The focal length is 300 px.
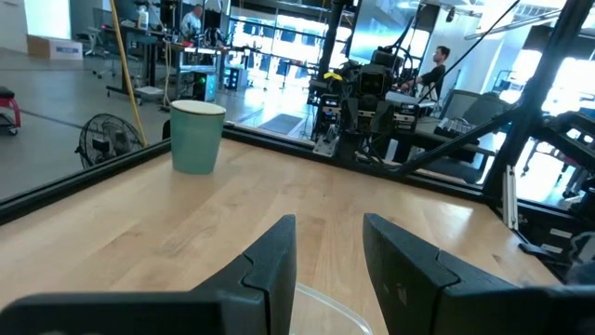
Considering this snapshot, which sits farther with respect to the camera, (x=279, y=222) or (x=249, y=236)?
(x=249, y=236)

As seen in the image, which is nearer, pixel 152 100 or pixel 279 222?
pixel 279 222

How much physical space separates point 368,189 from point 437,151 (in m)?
0.210

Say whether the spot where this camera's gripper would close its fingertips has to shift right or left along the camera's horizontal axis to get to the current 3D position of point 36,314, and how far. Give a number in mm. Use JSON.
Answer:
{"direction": "left", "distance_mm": 41}

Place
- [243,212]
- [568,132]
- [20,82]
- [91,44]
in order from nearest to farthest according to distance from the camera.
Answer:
[243,212]
[568,132]
[20,82]
[91,44]

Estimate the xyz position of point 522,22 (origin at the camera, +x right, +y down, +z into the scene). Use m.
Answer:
(2.826, -1.880, 3.788)

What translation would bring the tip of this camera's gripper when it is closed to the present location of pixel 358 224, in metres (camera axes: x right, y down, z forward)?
(0.085, 0.069, 0.380)

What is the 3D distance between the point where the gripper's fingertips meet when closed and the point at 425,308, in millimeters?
49

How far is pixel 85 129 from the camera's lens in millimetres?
1654

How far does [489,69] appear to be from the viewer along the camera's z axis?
12.905ft

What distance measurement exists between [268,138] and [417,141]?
1.937ft

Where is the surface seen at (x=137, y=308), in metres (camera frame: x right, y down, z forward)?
(-0.019, 0.016, 0.035)

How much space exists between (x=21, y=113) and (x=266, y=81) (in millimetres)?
2923

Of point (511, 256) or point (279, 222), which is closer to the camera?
point (279, 222)

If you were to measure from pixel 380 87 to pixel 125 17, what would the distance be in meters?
4.575

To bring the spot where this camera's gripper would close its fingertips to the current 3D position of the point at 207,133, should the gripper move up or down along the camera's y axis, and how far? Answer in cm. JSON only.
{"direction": "up", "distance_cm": 8.2}

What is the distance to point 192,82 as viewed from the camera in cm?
476.9

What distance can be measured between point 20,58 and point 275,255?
7.010m

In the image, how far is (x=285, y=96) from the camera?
15.319 feet

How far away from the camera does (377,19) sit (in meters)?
1.972

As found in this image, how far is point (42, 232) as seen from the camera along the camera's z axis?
32.6 cm

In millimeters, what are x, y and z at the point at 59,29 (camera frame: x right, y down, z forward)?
(-3982, -2342, 4940)

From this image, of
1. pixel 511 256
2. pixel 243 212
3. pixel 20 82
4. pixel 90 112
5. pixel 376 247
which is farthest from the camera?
pixel 20 82

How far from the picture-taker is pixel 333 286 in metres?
0.341

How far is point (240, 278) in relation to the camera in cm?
6.2

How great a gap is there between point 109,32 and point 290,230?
19.065 ft

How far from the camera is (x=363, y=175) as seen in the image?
2.368 ft
